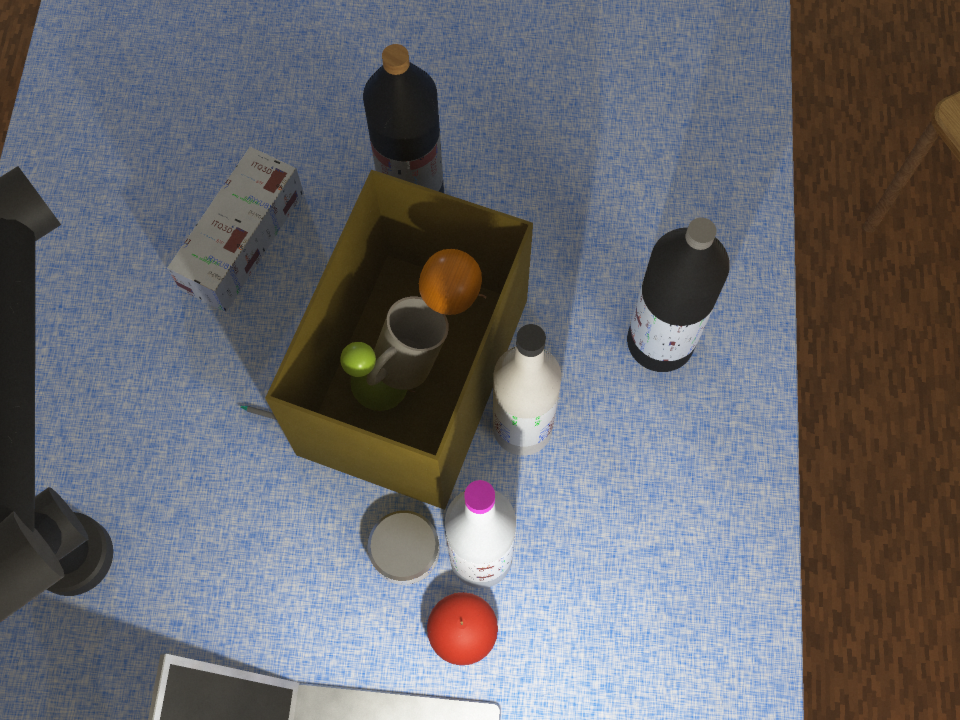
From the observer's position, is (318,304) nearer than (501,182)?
Yes

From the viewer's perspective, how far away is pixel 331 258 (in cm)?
131.8

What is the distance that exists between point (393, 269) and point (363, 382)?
0.653 ft

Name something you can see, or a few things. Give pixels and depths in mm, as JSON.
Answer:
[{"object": "box", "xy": [236, 229], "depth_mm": 1501}, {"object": "can", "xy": [403, 547], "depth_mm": 1387}]

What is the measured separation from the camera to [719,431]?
4.831 feet

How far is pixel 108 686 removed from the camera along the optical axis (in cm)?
136.6

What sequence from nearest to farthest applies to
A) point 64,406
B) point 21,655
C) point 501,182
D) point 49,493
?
point 49,493 → point 21,655 → point 64,406 → point 501,182

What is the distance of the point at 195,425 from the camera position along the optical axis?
147.9 centimetres

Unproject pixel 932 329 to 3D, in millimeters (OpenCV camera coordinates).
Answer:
(980, -66, 2530)

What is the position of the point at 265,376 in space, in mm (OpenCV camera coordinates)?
(-276, 21, 1502)

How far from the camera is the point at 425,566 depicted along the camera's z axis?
4.523 ft

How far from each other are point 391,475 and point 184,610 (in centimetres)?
29.9

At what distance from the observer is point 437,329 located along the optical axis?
4.551 feet

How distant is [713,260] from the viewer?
4.130ft

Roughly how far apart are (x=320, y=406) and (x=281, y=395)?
184 mm

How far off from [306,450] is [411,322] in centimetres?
20.1

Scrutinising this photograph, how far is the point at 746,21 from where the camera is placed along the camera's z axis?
1.694m

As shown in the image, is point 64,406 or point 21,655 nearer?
point 21,655
